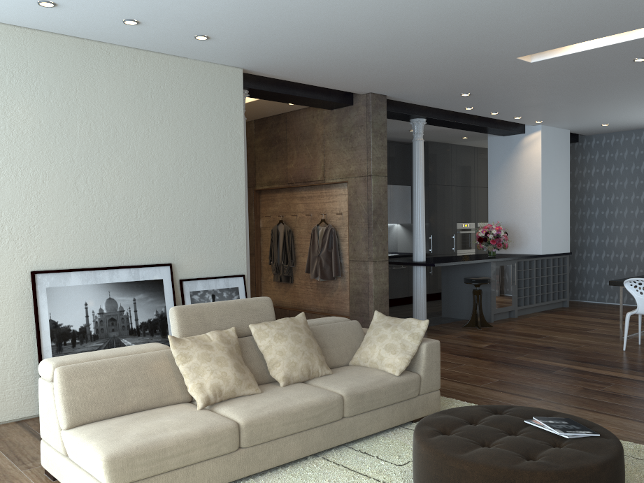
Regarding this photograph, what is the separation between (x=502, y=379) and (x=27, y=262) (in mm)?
4209

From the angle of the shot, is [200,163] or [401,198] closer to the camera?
[200,163]

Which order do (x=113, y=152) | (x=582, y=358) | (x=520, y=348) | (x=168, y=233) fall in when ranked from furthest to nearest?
1. (x=520, y=348)
2. (x=582, y=358)
3. (x=168, y=233)
4. (x=113, y=152)

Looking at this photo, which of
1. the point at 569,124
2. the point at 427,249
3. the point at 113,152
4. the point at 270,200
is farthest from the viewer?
the point at 427,249

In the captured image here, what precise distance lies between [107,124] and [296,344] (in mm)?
2507

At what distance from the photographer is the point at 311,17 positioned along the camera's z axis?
15.1 ft

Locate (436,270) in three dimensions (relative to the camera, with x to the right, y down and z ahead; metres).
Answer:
(2.17, 0.54, 11.69)

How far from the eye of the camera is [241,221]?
607cm

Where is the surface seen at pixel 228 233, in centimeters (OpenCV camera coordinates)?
(-90, -7, 597)

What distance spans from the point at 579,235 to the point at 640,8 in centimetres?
732

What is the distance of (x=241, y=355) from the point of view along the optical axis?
4.09 m

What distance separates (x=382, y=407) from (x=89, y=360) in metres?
1.91

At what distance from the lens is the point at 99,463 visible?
2.97 m

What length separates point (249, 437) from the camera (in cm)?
347

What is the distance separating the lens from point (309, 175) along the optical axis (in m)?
8.11

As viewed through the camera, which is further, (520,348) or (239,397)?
(520,348)

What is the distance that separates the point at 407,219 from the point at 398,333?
7.34 meters

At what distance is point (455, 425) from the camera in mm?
3352

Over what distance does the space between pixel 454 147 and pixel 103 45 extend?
321 inches

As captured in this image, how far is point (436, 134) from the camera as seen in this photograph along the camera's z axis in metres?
10.7

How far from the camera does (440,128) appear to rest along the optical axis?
10.0 m

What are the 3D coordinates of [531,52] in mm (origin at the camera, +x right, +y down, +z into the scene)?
(1906, -1715, 5639)
